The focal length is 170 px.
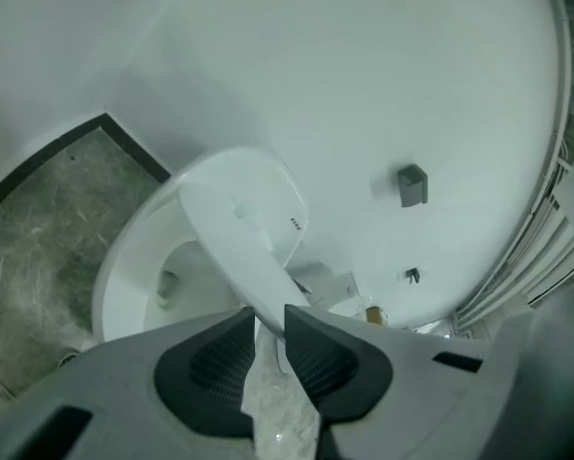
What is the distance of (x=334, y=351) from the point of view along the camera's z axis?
0.07 m

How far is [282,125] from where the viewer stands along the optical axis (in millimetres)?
584

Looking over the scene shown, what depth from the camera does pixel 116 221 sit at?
484 millimetres

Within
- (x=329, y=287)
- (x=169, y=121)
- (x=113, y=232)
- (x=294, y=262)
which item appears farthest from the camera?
(x=294, y=262)

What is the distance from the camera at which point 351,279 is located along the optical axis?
104.2cm

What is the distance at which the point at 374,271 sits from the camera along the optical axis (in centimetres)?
140.6

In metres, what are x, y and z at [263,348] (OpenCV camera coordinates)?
(-0.130, 0.742, 0.958)

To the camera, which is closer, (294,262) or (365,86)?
(365,86)

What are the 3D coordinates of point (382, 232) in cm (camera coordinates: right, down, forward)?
(60.6, 2.1, 104.5)

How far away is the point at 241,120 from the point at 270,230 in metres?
0.42

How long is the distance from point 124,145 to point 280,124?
29.03 inches

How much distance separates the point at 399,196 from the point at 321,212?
427 millimetres

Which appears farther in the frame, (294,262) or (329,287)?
(294,262)

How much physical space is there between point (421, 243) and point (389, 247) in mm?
274

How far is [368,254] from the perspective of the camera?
1.22 metres

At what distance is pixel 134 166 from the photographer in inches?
23.87

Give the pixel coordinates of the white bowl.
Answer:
(136, 272)

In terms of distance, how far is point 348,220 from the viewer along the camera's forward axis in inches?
37.73
